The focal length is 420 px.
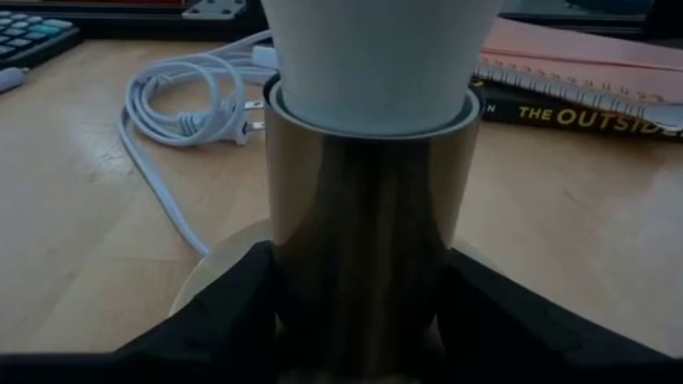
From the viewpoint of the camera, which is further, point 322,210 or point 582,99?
point 582,99

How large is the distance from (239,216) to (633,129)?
0.218 meters

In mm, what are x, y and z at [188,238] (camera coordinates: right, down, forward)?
(-58, 18, 156)

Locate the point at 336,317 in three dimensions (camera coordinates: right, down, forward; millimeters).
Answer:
(-1, 24, 81)

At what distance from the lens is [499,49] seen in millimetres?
256

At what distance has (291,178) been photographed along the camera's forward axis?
2.76 inches

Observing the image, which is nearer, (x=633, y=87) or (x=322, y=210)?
(x=322, y=210)

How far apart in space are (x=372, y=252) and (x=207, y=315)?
2.9 cm

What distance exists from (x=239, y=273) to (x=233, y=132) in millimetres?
139

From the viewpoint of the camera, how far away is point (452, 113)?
0.220 feet

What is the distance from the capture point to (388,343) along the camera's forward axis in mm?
86

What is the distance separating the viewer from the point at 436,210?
0.237 ft

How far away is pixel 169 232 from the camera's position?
16.1 centimetres

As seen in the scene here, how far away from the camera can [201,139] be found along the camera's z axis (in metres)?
0.209

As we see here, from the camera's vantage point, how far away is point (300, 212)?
0.072 metres

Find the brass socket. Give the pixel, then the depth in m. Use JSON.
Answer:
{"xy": [372, 227], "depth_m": 0.070}

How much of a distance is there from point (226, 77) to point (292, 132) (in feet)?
0.707

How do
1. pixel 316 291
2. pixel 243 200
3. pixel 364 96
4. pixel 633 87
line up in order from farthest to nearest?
pixel 633 87
pixel 243 200
pixel 316 291
pixel 364 96
